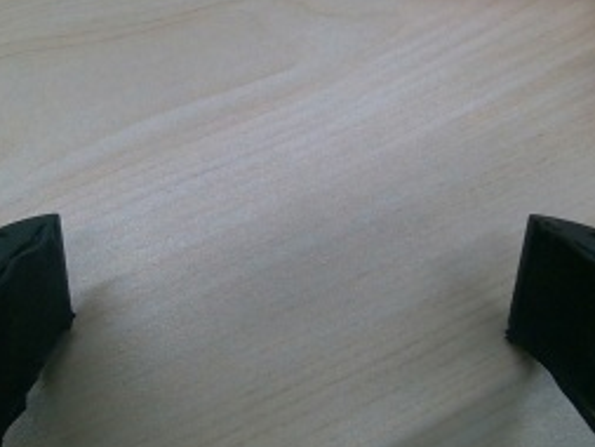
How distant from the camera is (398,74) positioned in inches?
5.17

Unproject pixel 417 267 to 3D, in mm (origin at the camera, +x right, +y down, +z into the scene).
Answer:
(24, 9, 108)

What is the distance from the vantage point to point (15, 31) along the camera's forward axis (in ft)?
0.42

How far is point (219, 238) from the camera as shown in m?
0.11

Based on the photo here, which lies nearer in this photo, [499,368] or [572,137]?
[499,368]

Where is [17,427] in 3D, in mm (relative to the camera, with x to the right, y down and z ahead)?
(-51, 37, 88)

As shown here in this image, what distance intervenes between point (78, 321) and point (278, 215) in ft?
0.15

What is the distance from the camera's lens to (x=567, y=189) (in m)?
0.12

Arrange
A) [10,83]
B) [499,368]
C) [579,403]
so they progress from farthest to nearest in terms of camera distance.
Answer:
[10,83] → [499,368] → [579,403]

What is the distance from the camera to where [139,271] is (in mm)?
103

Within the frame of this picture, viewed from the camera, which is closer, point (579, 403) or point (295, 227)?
point (579, 403)

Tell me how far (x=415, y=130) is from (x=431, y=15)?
0.130ft

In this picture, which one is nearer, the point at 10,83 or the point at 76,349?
the point at 76,349

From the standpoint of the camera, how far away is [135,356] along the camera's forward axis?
95 millimetres

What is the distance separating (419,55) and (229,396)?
0.10 m

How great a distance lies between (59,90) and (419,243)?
3.68 inches

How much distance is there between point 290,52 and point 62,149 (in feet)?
0.20

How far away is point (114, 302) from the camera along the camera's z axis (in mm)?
99

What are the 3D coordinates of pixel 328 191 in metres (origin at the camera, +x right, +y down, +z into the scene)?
(0.006, -0.007, 0.115)

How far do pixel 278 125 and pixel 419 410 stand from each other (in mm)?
68

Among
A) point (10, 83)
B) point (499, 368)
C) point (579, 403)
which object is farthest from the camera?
point (10, 83)

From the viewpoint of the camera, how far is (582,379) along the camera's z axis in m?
0.08

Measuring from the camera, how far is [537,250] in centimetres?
8.4
